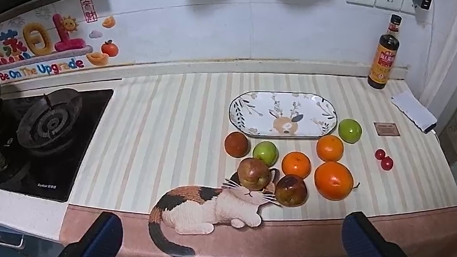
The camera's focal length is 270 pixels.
Between the green apple seen at (265,153) and the bare oval plate seen at (282,115), what's the distance, in centimetres? I get 15.7 cm.
depth from camera for the dark red fruit
I need it in centimetres. Depth: 57.9 cm.
how long is the thing, the bare oval plate
I need it in centimetres. I'd put the bare oval plate at 27.7 cm.
What's the range from the camera to the green apple, in centimetres? 55.4 cm, roughly.
